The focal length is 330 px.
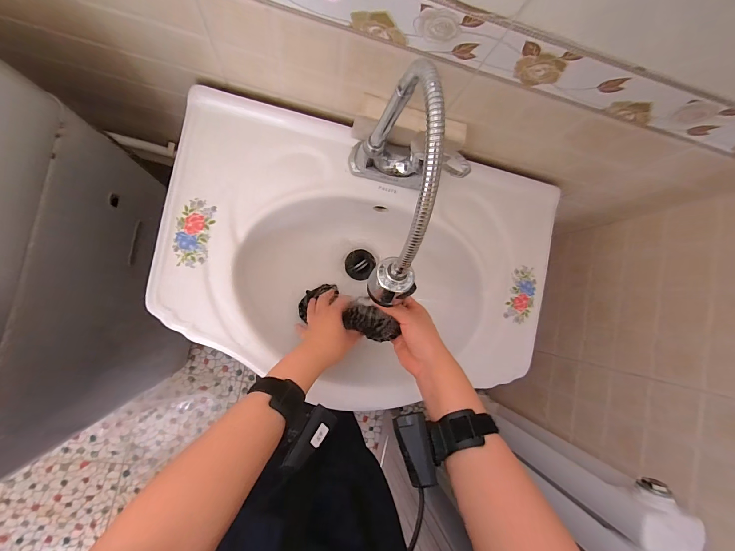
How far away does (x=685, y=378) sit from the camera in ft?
1.742

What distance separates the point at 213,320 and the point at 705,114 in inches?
25.66

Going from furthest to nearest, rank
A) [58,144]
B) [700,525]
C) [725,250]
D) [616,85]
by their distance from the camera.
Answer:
[725,250], [700,525], [58,144], [616,85]

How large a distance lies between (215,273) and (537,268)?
51.3 cm

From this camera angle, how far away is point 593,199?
64.5 cm

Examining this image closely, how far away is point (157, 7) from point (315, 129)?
0.212 metres

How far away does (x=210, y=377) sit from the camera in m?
1.119

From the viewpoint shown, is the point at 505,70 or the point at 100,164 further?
the point at 100,164

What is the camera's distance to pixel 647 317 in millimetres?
618

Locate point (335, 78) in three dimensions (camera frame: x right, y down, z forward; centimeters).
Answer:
(-4.1, -25.0, 42.3)

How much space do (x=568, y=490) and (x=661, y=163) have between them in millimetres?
548

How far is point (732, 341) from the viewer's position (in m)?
0.483

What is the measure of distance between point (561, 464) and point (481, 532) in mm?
387

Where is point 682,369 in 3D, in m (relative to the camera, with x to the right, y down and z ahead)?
(0.509, 0.151, 0.539)

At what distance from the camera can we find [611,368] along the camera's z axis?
2.186ft

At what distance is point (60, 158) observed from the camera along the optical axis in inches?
15.94

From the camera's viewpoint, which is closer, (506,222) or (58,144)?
(58,144)

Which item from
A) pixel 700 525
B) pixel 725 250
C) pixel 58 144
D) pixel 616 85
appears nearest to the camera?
pixel 616 85

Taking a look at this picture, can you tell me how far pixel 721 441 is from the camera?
1.536ft

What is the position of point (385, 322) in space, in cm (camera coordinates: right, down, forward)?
(2.3, 6.1, 43.2)

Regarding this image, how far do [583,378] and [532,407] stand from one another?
17.3 cm

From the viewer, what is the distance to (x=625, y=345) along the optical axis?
2.126 feet

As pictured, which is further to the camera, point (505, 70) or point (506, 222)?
point (506, 222)
